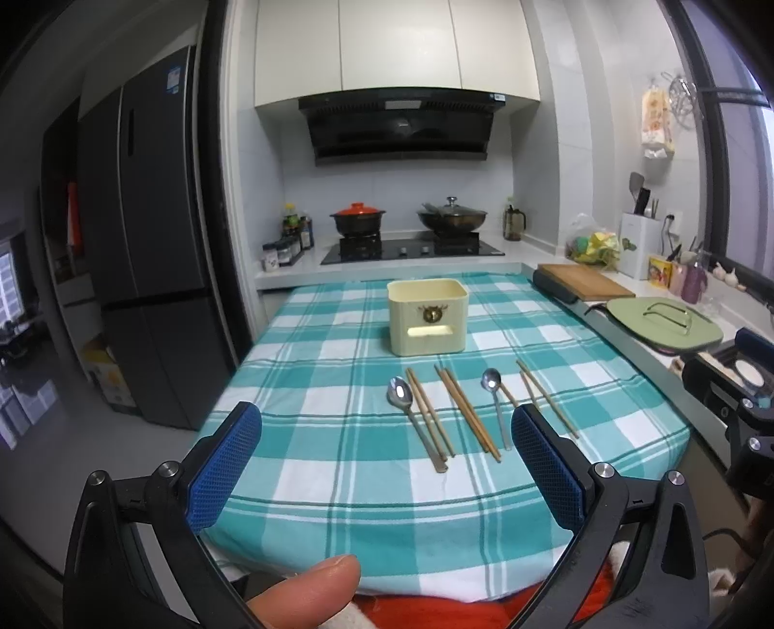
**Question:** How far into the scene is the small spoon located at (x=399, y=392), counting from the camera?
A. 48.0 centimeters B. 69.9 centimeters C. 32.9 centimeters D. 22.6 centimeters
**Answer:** A

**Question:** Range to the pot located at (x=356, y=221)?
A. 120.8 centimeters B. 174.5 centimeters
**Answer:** A

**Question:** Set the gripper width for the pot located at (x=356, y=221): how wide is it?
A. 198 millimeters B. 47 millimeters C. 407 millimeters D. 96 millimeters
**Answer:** A

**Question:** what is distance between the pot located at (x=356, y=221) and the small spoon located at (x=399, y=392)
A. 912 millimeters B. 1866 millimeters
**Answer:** A

